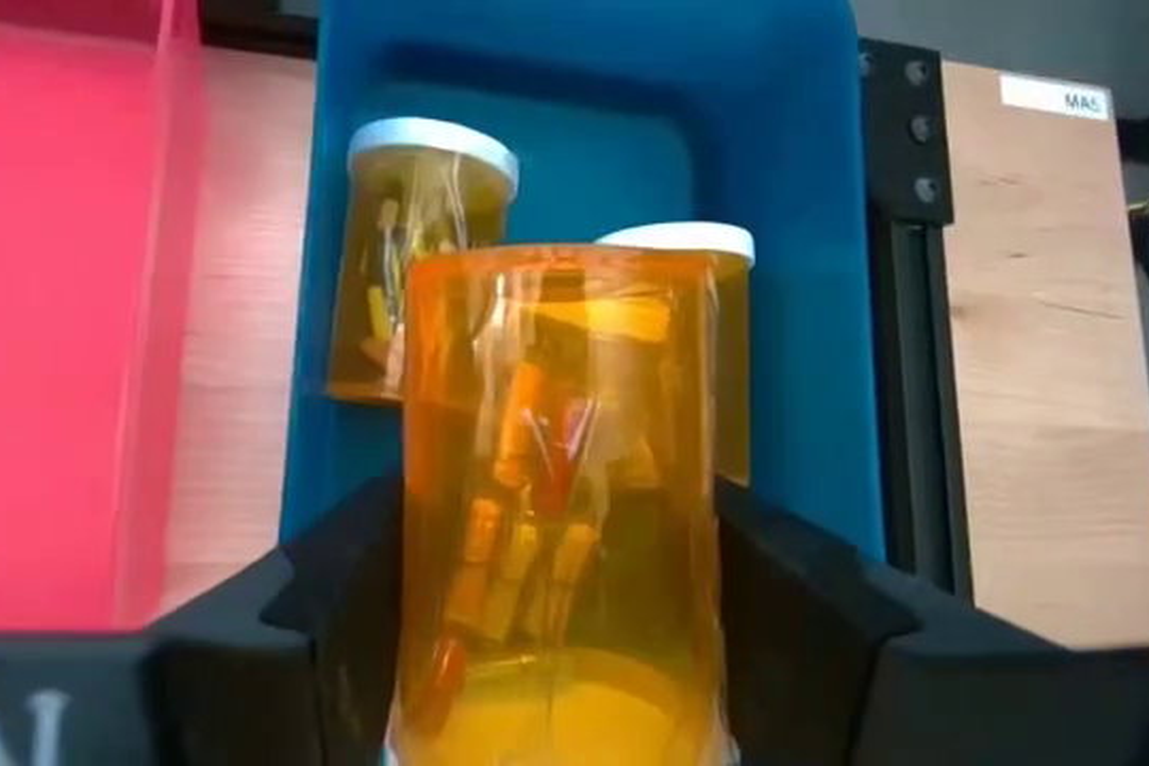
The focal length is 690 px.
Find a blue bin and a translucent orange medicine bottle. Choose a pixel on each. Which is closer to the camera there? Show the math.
Blue bin: at (803, 320), depth ≈ 17.4 cm
Translucent orange medicine bottle: at (560, 490), depth ≈ 7.8 cm
Compare the depths: 7.8 < 17.4
Closer to the camera: translucent orange medicine bottle
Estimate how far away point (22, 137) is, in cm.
18.2
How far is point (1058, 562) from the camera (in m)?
0.233
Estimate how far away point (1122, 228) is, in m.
0.263
